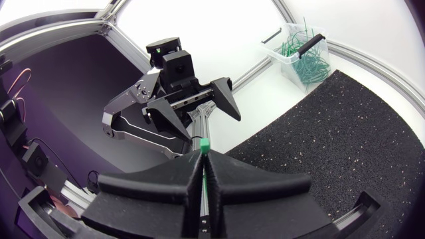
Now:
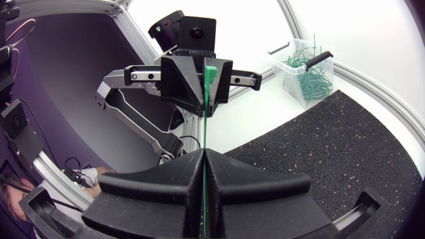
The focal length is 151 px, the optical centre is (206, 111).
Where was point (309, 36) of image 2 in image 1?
[299, 19]
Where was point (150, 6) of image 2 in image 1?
[137, 17]
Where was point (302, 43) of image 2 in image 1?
[294, 27]
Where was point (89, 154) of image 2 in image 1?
[107, 167]
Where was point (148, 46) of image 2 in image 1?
[144, 56]
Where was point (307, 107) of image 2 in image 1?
[307, 92]
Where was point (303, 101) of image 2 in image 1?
[303, 86]
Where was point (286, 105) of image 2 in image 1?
[287, 92]
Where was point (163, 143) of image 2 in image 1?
[172, 147]
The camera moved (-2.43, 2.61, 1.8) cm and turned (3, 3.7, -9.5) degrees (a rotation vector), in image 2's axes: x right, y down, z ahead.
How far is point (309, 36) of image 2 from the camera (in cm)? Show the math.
Match in image 1: (299, 19)
Lens distortion: too large to triangulate
Estimated depth ≈ 55.6 cm
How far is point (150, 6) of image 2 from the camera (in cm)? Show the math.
Match in image 1: (137, 17)
Lens distortion: too large to triangulate
Estimated depth ≈ 57.1 cm
